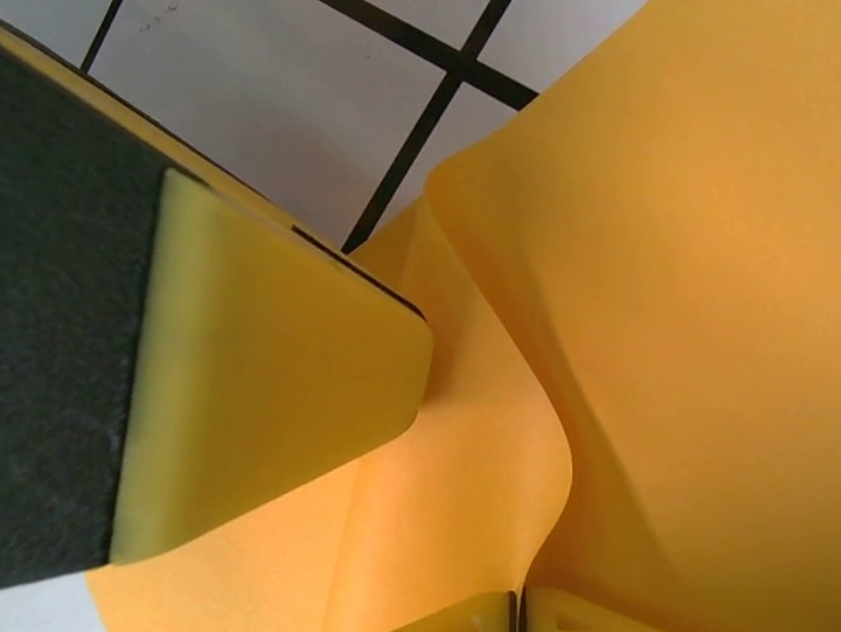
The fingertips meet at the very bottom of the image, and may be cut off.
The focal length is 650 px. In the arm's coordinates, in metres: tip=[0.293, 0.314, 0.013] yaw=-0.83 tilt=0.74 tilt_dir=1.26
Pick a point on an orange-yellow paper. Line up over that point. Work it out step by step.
Orange-yellow paper: at (724, 287)
Where the gripper would land: (528, 623)
Offset right in the image ≈ 0.031 m
Offset up in the image ≈ 0.046 m
Image right, in the arm's axes = (cos(yaw), sin(yaw)) = (cos(-0.83), sin(-0.83)) = (0.675, -0.738)
Image up, in the arm's axes = (-sin(yaw), cos(yaw)) = (0.738, 0.675)
Move = offset right × image right + offset up × image up = 0.031 × (0.675, -0.738) + 0.046 × (0.738, 0.675) = (0.055, 0.008) m
Goal = tip + move = (0.293, 0.314) + (0.055, 0.008) = (0.348, 0.322) m
Distance to move = √(0.055² + 0.008²) = 0.056 m
Already lined up (within 0.02 m)? 0.056 ≥ 0.02, so no
